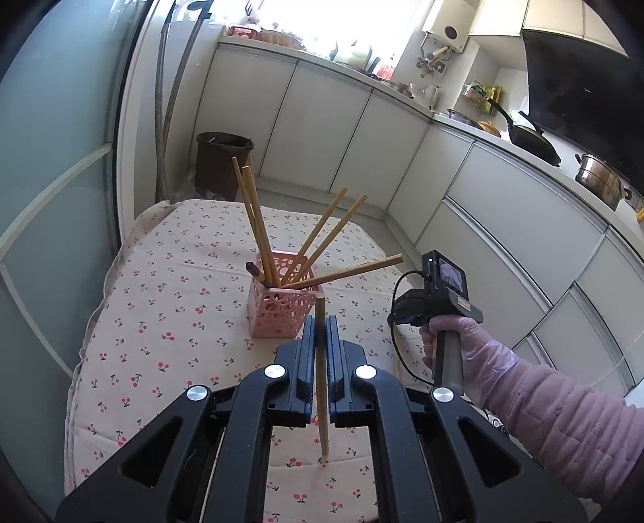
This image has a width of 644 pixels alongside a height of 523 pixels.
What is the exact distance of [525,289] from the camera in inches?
24.53

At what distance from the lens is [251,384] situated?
0.068 m

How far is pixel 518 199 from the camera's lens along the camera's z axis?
0.677m

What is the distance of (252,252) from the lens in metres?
0.452

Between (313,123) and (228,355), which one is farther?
(313,123)

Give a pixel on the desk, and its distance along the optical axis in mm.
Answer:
[169,322], 283 mm

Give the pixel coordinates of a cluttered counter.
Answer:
[455,117]

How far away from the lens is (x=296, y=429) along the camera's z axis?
9.45 inches

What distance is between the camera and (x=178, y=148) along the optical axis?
85.7 cm

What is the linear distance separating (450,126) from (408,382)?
1230 millimetres

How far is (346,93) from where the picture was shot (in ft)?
3.318

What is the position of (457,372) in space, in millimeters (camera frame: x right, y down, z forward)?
(156, 126, 234)

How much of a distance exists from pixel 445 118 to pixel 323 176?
2.479 ft

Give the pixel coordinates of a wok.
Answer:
(531,141)

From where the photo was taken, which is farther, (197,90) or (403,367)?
(197,90)

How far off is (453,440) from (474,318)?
0.291 metres

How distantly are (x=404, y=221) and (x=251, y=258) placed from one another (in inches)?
43.20

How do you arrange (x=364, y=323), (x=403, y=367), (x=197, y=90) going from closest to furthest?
1. (x=403, y=367)
2. (x=364, y=323)
3. (x=197, y=90)

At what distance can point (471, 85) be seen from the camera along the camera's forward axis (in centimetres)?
112.8

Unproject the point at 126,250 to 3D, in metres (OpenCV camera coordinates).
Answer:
(-0.346, -0.022, 0.339)

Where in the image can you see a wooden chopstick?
(320, 378)
